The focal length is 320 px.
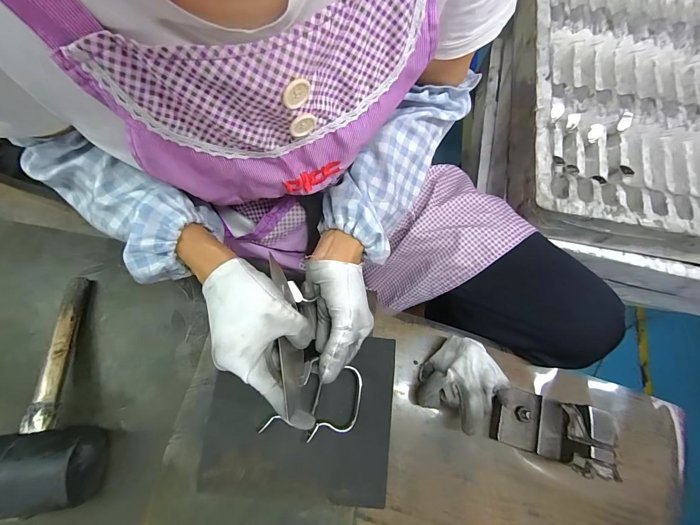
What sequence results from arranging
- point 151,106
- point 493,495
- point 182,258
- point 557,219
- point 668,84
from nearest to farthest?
point 151,106, point 182,258, point 493,495, point 557,219, point 668,84

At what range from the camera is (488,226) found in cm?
40.1

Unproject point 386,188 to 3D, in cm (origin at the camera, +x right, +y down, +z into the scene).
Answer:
(3.9, -7.8, 33.7)

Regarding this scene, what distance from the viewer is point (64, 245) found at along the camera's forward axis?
1.378 ft

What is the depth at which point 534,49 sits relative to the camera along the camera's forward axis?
526 millimetres

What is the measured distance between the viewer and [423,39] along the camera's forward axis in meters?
0.227

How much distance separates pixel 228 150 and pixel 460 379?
30.8cm

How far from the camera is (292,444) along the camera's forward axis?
0.353 metres

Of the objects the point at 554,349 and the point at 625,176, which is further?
the point at 625,176

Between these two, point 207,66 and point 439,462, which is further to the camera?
point 439,462

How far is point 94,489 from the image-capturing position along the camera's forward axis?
32.5cm

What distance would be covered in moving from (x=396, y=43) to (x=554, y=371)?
1.385ft

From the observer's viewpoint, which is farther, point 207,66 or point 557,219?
point 557,219

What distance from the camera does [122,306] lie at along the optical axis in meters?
0.402

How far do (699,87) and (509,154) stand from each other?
1.127 feet

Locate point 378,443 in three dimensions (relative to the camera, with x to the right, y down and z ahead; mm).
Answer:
(32, 205, 366)

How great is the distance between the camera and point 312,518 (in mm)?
344

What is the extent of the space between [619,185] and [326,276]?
44.2 centimetres

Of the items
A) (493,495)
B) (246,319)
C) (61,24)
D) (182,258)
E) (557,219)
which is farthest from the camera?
(557,219)

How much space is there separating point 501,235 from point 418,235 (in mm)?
100

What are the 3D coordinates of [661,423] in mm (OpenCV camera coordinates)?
(388, 201, 402)

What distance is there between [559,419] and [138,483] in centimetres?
46.8

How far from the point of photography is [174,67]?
0.572 ft
